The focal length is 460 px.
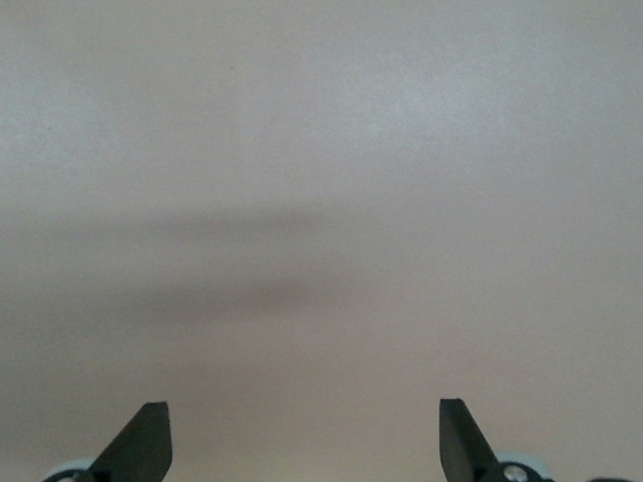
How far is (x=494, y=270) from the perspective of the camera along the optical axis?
59.5 cm

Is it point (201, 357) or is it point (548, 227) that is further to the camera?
point (201, 357)

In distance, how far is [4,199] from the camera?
0.616m

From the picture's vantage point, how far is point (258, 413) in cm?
65.8

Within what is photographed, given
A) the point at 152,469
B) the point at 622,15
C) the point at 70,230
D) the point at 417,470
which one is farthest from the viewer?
the point at 417,470

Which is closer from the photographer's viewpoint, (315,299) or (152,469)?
(152,469)

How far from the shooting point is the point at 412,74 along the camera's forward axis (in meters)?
0.552

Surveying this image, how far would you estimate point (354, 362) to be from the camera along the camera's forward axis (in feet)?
2.079

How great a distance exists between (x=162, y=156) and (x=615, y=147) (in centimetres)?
56.9

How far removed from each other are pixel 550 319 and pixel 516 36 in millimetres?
364

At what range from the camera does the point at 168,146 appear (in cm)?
58.8

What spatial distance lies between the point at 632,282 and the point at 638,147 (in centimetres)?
17.5

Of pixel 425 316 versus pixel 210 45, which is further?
pixel 425 316

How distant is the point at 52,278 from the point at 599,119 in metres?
0.742

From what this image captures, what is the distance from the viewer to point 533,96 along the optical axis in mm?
548

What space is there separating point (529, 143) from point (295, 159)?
0.293 metres

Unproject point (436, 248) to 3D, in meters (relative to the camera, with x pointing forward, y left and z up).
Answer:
(0.594, -0.150, -0.009)

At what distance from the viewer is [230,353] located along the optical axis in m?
0.642

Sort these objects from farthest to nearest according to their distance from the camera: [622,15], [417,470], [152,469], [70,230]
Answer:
1. [417,470]
2. [70,230]
3. [622,15]
4. [152,469]

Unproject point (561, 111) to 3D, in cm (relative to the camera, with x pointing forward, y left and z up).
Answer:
(54.9, -29.5, 15.8)

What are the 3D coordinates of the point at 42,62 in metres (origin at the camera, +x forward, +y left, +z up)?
(0.577, 0.348, 0.223)

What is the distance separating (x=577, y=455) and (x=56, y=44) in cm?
89.0

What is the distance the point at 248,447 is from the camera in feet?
2.200
